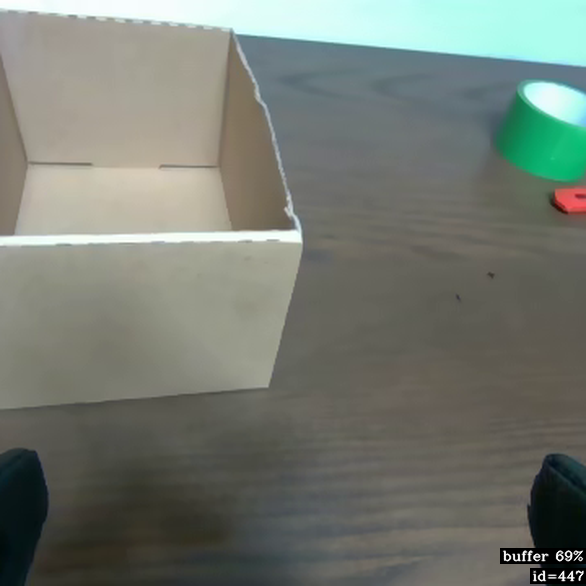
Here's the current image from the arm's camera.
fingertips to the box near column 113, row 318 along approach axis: 0.108 m
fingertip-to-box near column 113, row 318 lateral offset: left: 0.066 m
